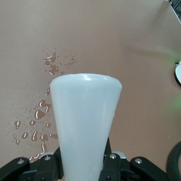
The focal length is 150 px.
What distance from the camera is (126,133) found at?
0.403 metres

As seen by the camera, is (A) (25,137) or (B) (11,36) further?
(B) (11,36)

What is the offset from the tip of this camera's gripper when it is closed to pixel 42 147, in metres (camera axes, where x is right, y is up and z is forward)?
(-0.103, -0.067, 0.165)

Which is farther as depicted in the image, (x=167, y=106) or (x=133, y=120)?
(x=167, y=106)

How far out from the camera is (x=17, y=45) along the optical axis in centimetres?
44.1

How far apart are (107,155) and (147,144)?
0.338 m

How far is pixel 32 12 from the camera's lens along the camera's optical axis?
20.79 inches

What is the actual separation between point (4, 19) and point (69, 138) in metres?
0.509

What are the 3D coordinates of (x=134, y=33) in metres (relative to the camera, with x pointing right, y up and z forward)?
(0.201, 0.260, 0.654)

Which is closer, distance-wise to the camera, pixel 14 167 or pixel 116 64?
pixel 14 167

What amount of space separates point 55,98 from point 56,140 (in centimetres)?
24.2

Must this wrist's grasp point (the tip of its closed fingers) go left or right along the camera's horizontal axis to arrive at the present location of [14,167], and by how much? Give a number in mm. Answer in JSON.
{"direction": "left", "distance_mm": 50}

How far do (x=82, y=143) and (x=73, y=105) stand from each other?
0.107 ft

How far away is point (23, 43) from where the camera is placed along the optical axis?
451mm

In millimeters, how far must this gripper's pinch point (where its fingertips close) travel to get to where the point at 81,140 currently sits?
44

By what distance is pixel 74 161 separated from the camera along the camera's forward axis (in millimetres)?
123

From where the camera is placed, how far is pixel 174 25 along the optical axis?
31.97 inches

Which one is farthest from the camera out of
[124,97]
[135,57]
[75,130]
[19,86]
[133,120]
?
[135,57]

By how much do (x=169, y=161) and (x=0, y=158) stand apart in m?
0.372

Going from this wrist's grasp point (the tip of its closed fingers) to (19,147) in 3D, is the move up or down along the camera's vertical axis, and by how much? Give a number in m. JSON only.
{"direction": "down", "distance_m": 0.062}

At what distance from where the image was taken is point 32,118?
0.353m

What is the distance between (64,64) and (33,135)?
0.741 feet

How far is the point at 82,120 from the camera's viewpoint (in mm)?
125

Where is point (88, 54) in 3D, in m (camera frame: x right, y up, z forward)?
(-0.007, 0.126, 0.508)

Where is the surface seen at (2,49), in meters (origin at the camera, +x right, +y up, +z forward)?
(-0.250, 0.115, 0.419)

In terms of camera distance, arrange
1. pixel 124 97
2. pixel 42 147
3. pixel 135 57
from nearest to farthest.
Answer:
pixel 42 147, pixel 124 97, pixel 135 57

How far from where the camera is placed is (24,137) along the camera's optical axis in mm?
329
